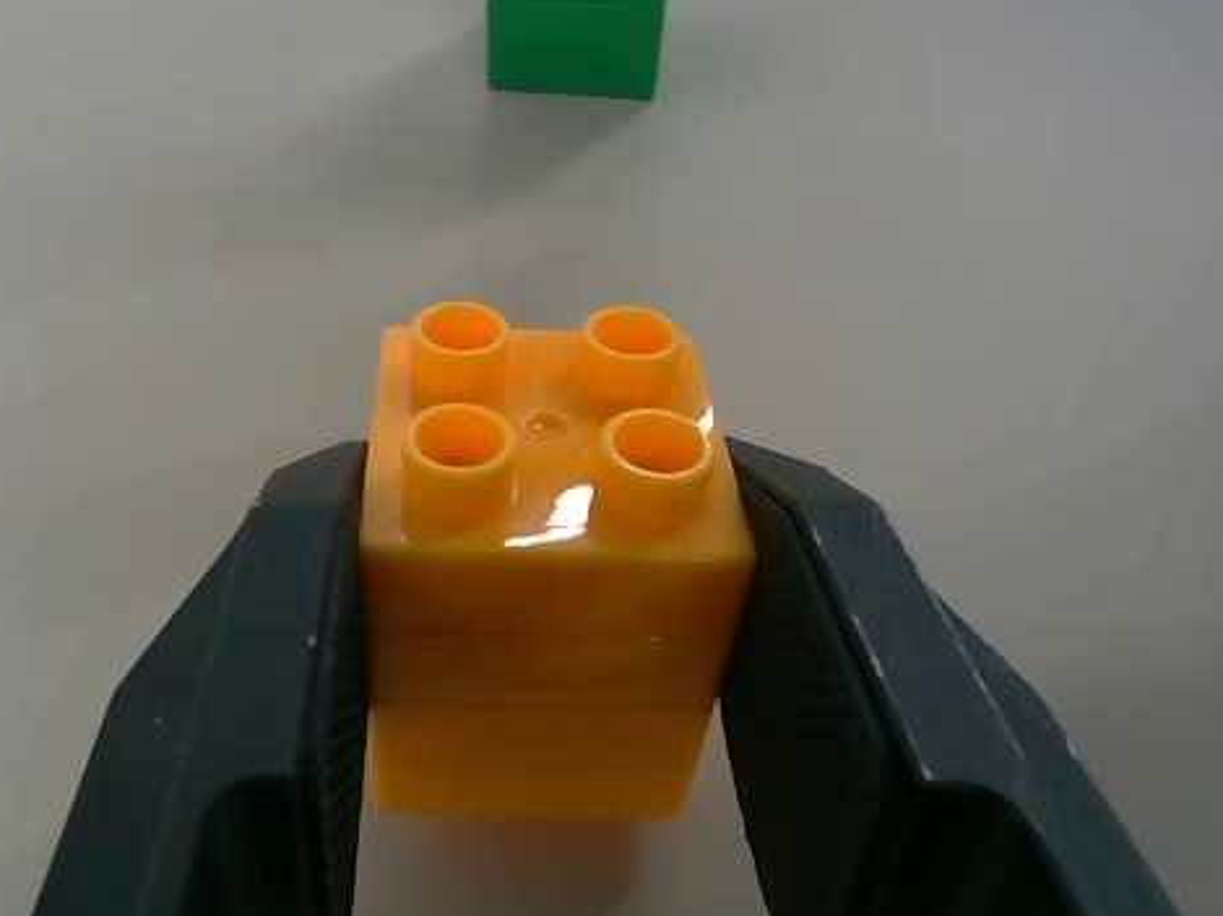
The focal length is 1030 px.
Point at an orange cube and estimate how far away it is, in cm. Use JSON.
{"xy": [547, 565], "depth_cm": 7.9}
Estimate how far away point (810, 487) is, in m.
0.081
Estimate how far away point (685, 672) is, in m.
0.087
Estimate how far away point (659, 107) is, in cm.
18.5
